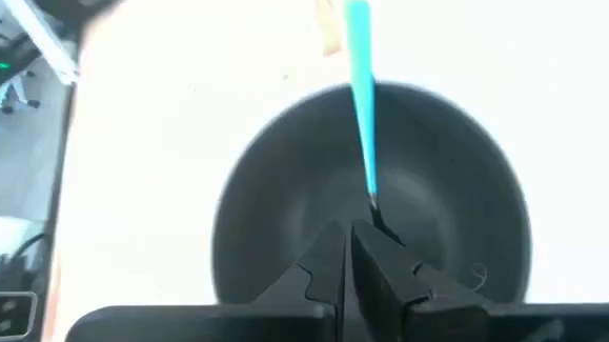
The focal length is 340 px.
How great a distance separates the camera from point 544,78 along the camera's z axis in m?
0.202

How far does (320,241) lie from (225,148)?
241 mm

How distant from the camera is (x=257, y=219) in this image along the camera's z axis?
0.662ft

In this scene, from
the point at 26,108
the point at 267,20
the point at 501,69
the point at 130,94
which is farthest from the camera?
the point at 26,108

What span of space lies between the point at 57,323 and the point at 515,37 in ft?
1.579

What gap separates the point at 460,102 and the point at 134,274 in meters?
0.314

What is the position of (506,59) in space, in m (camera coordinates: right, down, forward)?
(0.132, -0.073, 0.217)

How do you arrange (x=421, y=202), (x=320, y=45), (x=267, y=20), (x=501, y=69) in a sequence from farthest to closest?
(x=267, y=20), (x=320, y=45), (x=501, y=69), (x=421, y=202)

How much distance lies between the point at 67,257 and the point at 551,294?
44.1 cm

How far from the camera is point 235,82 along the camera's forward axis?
1.095 feet

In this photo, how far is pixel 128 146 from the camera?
0.385 m

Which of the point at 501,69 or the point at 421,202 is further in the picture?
the point at 501,69

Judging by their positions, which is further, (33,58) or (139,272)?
(33,58)

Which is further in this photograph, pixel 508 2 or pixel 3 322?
pixel 3 322

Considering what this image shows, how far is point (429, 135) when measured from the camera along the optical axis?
0.170 metres

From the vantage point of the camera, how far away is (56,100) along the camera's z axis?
51.2 cm

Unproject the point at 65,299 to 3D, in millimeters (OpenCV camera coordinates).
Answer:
(-249, 134, 358)

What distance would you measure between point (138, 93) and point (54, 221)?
0.604ft

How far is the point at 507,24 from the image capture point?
22.3 cm

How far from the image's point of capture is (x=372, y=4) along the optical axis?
0.283m

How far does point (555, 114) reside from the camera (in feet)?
0.636

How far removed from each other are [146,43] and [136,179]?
18.7 centimetres

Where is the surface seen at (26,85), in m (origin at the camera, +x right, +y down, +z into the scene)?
(-2.127, -0.653, 2.654)
